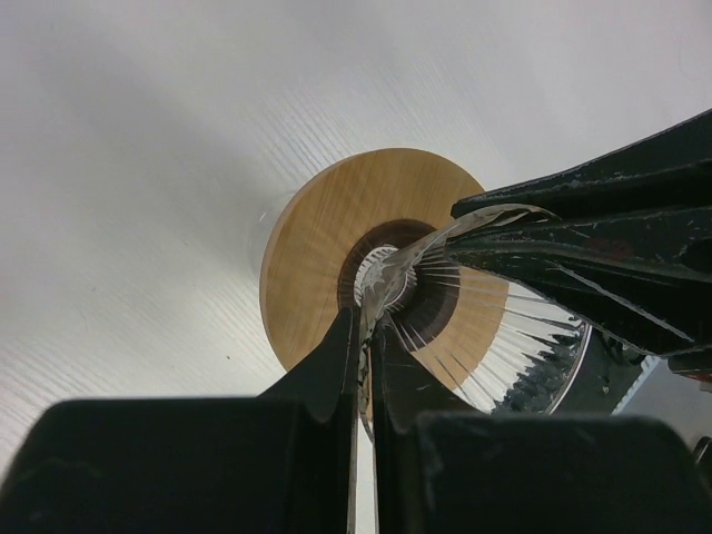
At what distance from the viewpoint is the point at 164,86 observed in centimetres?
25.9

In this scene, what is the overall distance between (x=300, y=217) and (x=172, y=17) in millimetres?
181

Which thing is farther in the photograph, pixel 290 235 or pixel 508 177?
pixel 508 177

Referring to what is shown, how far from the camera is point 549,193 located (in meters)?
0.125

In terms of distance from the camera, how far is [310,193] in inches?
6.45

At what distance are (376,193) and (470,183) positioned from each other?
4.6cm

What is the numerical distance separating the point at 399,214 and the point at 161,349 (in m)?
0.196

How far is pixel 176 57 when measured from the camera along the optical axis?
0.259m

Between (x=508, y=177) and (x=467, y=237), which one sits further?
(x=508, y=177)

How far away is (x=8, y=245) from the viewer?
24.1 centimetres

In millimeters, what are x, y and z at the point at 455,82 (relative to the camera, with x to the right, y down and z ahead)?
(74, -146, 341)

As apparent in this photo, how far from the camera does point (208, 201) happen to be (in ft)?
0.921

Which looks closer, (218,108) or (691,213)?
(691,213)

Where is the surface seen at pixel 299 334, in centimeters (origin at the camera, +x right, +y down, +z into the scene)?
(-2.4, 2.6, 17.0)

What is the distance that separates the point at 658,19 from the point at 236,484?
557 millimetres

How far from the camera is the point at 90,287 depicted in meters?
0.261

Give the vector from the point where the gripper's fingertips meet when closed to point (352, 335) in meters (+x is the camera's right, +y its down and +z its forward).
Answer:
(-0.004, -0.001, -0.032)

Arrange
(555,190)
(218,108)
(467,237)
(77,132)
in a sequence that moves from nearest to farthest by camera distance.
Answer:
(555,190)
(467,237)
(77,132)
(218,108)

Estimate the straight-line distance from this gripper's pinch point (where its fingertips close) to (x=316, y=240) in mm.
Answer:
39

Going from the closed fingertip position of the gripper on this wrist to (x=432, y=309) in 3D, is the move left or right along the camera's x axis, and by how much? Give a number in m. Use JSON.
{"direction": "right", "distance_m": 0.029}

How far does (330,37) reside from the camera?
11.61 inches

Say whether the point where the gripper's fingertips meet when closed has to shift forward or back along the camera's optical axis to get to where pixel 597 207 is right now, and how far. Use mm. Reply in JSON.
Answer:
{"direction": "back", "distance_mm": 31}

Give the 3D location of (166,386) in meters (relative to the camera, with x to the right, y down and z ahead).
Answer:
(-0.131, 0.080, 0.289)

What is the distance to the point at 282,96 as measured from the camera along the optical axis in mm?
288

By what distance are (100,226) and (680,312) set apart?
0.933 ft

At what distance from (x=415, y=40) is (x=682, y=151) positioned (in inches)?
10.31

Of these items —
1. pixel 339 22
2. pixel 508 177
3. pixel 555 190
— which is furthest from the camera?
pixel 508 177
